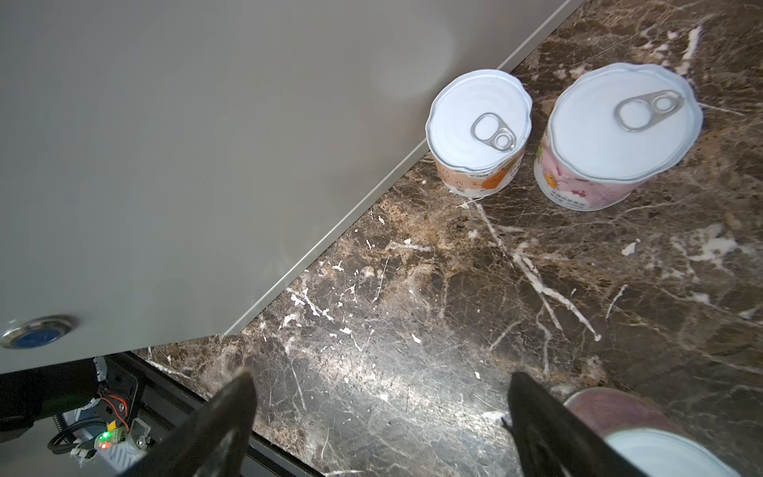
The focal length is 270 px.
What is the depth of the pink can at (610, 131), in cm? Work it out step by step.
Real span ≈ 7.4 cm
Edges: (577, 80), (644, 182)
Span in pixels = sqrt((644 - 577)^2 + (182 - 80)^2) = 122 px
Distance = focal length * real span / span in pixels = 270 * 7.4 / 122 = 16.4 cm
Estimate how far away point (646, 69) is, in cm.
16.4
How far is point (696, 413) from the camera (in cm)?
17.6
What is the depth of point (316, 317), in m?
0.287
